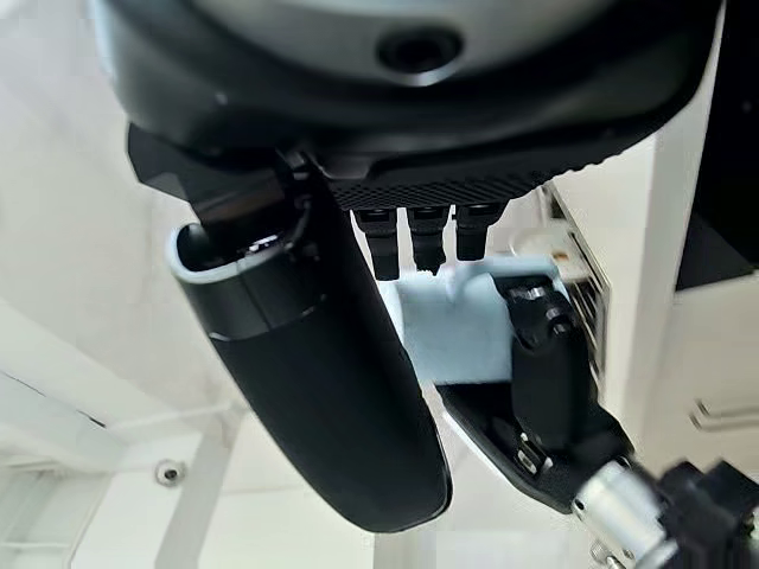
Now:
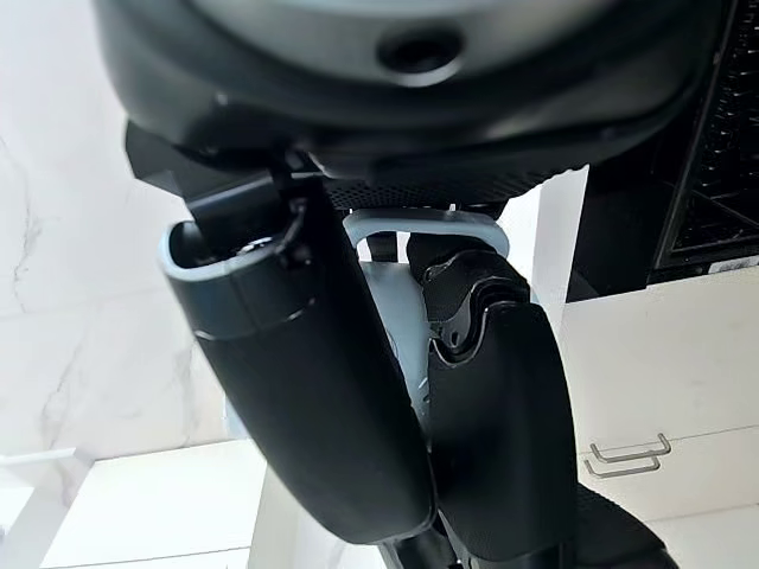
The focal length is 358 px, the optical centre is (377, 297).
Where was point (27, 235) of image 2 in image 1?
hidden
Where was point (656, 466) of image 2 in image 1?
out of view
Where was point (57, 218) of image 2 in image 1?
hidden
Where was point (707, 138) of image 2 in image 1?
out of view
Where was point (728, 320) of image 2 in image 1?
out of view
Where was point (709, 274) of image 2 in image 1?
out of view
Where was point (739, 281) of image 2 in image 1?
out of view
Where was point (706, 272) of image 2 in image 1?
out of view
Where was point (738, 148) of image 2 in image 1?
out of view
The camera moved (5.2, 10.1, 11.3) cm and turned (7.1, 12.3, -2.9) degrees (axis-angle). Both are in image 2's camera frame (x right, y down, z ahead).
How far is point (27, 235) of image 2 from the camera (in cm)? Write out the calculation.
Match in image 1: hidden, so can't triangulate
Depth ~ 84.0 cm
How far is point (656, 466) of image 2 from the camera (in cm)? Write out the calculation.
Match in image 1: out of view, so can't triangulate
Depth ~ 70.2 cm
